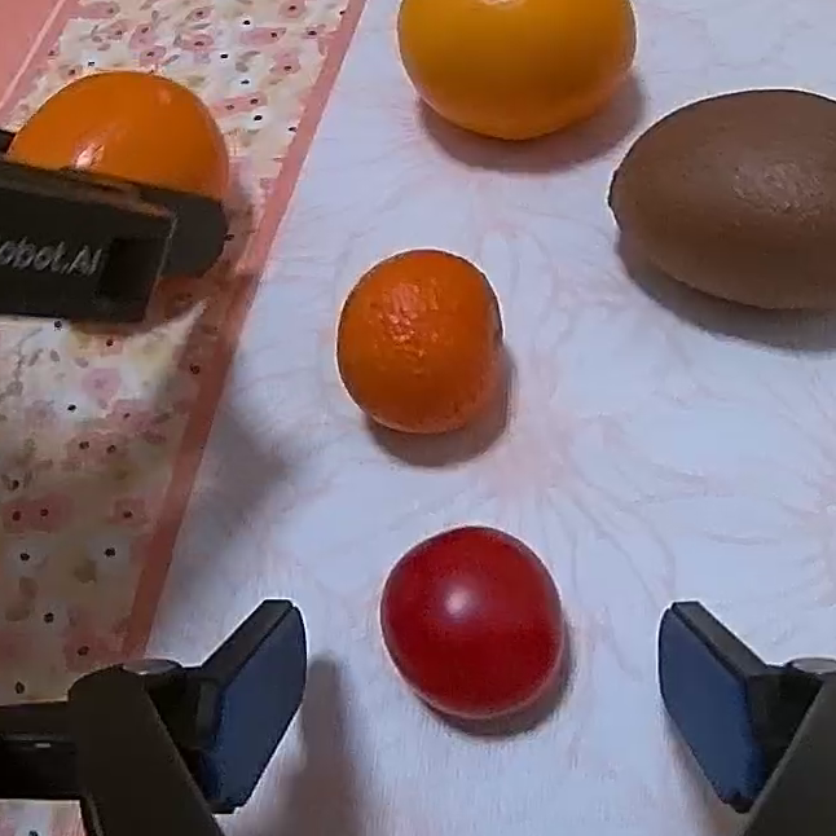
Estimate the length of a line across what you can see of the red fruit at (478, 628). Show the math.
Actual span ~ 3.1 cm
Endpoints: (391, 661), (560, 599)
Span in pixels = sqrt((560 - 391)**2 + (661 - 599)**2) = 180 px
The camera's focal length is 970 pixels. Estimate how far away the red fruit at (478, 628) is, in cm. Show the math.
Distance from the camera = focal length * actual span / span in pixels = 970 * 3.1 / 180 = 16.7 cm
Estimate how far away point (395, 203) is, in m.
0.24
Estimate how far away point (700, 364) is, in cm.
20.6
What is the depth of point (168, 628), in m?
0.18
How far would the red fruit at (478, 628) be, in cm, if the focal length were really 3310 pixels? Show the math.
Distance from the camera = focal length * actual span / span in pixels = 3310 * 3.1 / 180 = 57.0 cm
